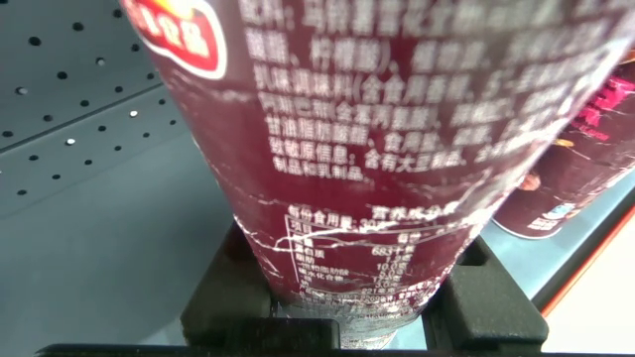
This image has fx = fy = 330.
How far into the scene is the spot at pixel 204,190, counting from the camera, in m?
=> ~0.263 m
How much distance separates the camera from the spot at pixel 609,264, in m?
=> ~0.247 m
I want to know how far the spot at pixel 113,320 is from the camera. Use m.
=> ~0.205 m
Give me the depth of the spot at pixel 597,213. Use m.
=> ~0.274 m
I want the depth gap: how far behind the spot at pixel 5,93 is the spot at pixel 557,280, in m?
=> ~0.044 m
